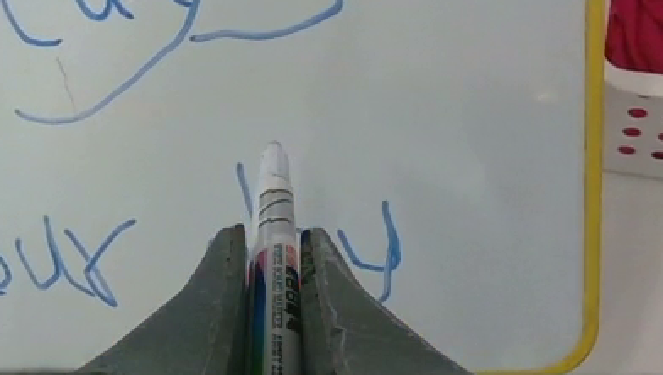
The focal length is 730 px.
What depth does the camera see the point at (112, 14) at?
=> 25.9 centimeters.
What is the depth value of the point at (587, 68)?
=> Depth: 23.3 centimeters.
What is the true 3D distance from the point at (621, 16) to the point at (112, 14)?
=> Somewhere around 23.9 centimeters.
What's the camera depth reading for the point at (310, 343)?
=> The point at (310, 343) sits about 10.3 centimeters away.
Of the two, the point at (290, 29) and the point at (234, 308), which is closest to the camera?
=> The closer one is the point at (234, 308).
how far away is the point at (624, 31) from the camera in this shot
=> It's 35.6 centimeters away.
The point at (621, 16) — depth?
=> About 35.5 centimeters.
